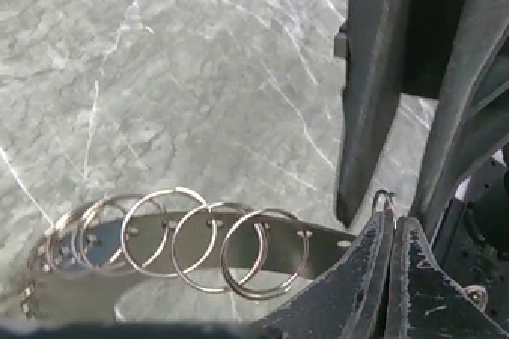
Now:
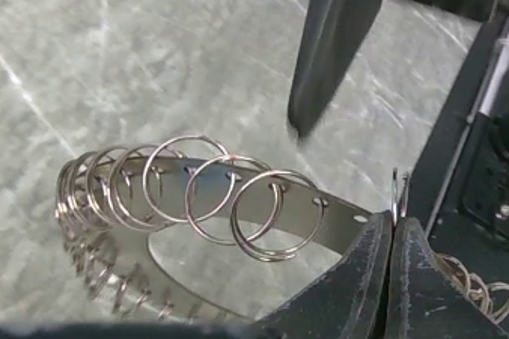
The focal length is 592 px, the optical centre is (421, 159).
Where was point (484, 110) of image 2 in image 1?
[458, 196]
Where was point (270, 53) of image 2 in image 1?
[253, 137]
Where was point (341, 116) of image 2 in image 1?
[320, 198]
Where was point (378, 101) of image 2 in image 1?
hidden
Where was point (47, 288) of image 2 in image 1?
out of view
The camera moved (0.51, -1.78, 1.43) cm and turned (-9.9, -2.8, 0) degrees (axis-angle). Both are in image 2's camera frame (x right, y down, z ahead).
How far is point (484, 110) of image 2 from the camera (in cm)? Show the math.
Same point in image 1: (458, 196)
Lens distortion: small
Corrected for the turn = (458, 196) rotated by (9.9, 2.8, 0) degrees = (487, 93)
Disparity in y = 93 − 110 = -17 px
Pixels from centre = 93 − 159 = -66 px
Depth = (focal length × move down − pixels from centre × move ahead) / disparity = (592 × (-1.78) − (-66) × 1.43) / (-17) = (-1053.76 − (-94.38)) / (-17) = -959.38 / (-17) = 56.4 cm
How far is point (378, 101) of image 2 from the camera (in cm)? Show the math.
Same point in image 1: hidden, so can't triangulate
Depth by eye ≈ 50.6 cm
